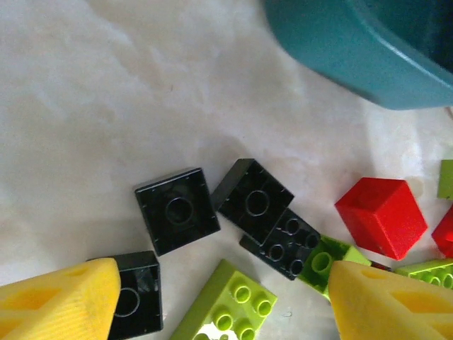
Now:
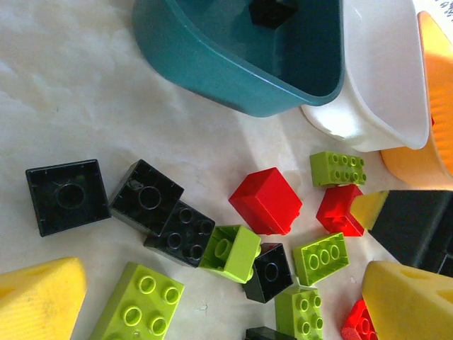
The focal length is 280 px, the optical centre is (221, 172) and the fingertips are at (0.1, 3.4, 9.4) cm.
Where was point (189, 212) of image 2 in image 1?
[296, 224]
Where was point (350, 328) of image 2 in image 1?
out of view
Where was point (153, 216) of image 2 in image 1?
[258, 223]
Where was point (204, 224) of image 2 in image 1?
[310, 238]
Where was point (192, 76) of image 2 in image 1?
[328, 58]
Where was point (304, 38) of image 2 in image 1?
out of view
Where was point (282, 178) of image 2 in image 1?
[410, 195]
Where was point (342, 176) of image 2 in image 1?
out of view
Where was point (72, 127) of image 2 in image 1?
[184, 110]
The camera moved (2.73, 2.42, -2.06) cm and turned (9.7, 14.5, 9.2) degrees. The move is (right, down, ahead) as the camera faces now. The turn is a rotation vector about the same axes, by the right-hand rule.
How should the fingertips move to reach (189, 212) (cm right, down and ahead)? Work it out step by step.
Same point in image 1: (296, 224)
Lens distortion: small
With the camera's turn undone = (296, 224) rotated by (-9.7, -14.5, -9.2) degrees = (236, 265)
Shift in y = 265 − 212 = 53 px
Pixels from centre = 265 − 172 = 93 px
Depth = (focal length × move down − pixels from centre × move ahead) ÷ shift = (280 × 2.42 − 93 × (-2.06)) ÷ 53 = (677.6 − (-191.58)) ÷ 53 = 869.18 ÷ 53 = 16.4 cm
Right of the camera = (x − centre x) × depth ÷ focal length = (189 − 221) × 16.4 ÷ 280 = -1.9 cm
Down from the camera = (y − centre y) × depth ÷ focal length = (212 − 172) × 16.4 ÷ 280 = 2.3 cm
From the fingertips = (right, down, depth) − fingertips = (-1.9, 2.3, 16.4) − (0.1, 3.4, 9.4) = (-2.0, -1.1, 7.0) cm
Between the fingers? no
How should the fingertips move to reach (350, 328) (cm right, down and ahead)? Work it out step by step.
Same point in image 1: out of view, so can't triangulate
Depth by eye ≈ 24.9 cm
Right of the camera ≈ 11.7 cm
Down from the camera ≈ 14.1 cm
From the fingertips = (right, down, depth) − fingertips = (11.7, 14.1, 24.9) − (0.1, 3.4, 9.4) = (11.6, 10.7, 15.5) cm
Between the fingers? no
